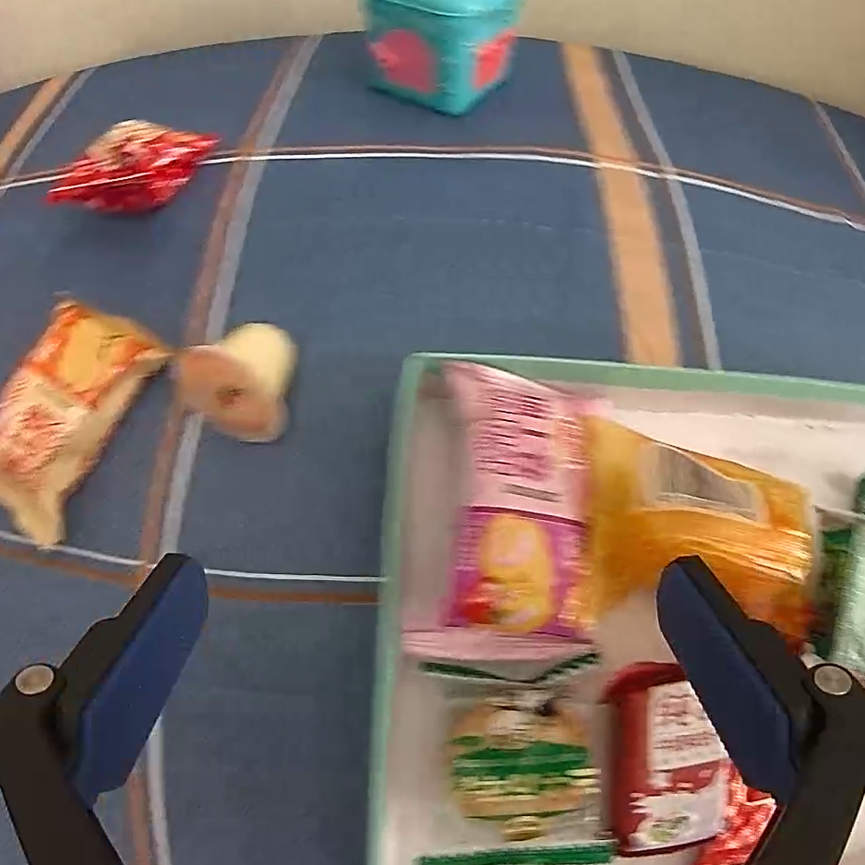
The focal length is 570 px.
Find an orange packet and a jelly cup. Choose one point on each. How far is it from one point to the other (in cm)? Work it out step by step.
Orange packet: at (55, 414), depth ~ 19.0 cm
Jelly cup: at (238, 377), depth ~ 20.0 cm
Difference across the image ~ 8.0 cm
Depth difference = 20.0 - 19.0 = 1.0 cm
Straight-line distance = sqrt(difference across the image**2 + depth difference**2) = sqrt(8.0**2 + 1.0**2) = 8.1 cm
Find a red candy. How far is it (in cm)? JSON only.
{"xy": [126, 175], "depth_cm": 24.0}
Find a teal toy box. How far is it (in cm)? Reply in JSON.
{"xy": [440, 30], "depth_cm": 25.9}
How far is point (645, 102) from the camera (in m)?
0.331
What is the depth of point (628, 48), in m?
0.387
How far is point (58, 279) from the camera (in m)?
0.254
